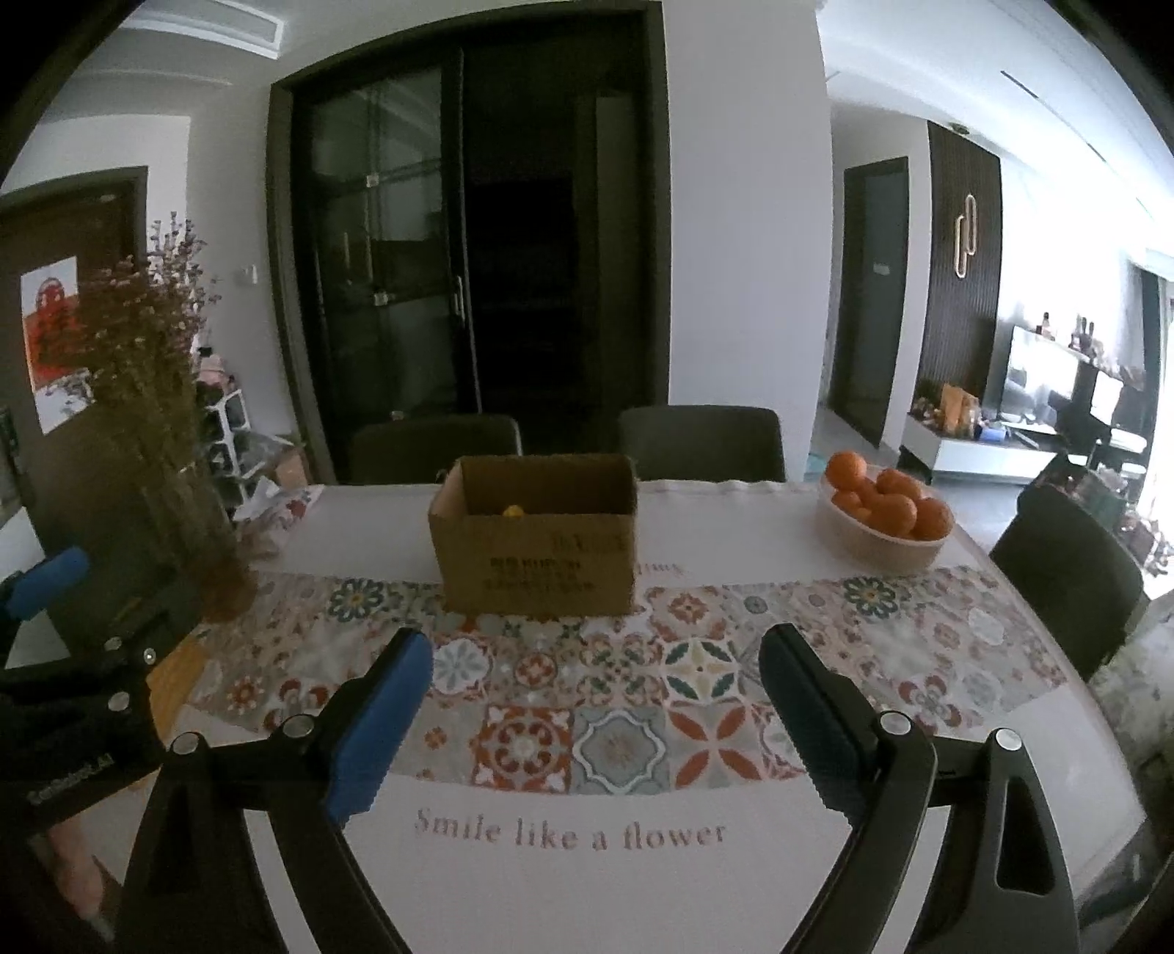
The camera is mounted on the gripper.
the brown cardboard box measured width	23 centimetres
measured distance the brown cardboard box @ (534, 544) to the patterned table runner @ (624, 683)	18 centimetres
